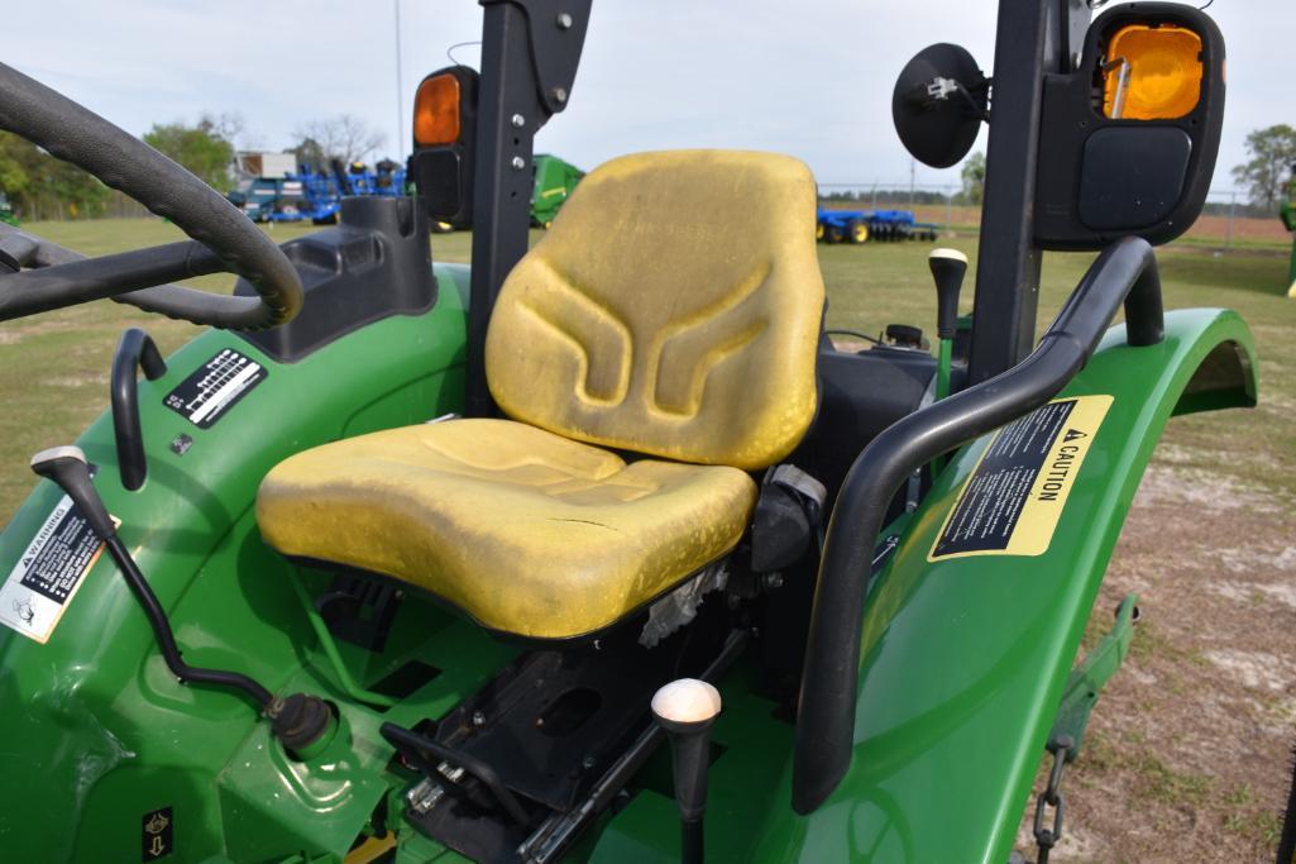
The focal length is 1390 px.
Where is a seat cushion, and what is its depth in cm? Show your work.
Pixel: (506, 520)
Edge pixels: (257, 501), (739, 536)
Size in pixels = √((739 - 257)² + (536 - 501)²) = 483 px
Physical size ≈ 46.8 cm
Depth = focal length · physical size / size in pixels = 1390 · 46.8 / 483 = 134.7 cm
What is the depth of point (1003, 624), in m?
1.06
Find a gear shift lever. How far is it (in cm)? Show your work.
Pixel: (946, 309)
Edge pixels: (942, 399), (948, 249)
Size in pixels = √((948 - 942)² + (399 - 249)²) = 150 px
Physical size ≈ 14.8 cm
Depth = focal length · physical size / size in pixels = 1390 · 14.8 / 150 = 137.1 cm
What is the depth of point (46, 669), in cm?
140.7
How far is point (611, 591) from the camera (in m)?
1.23
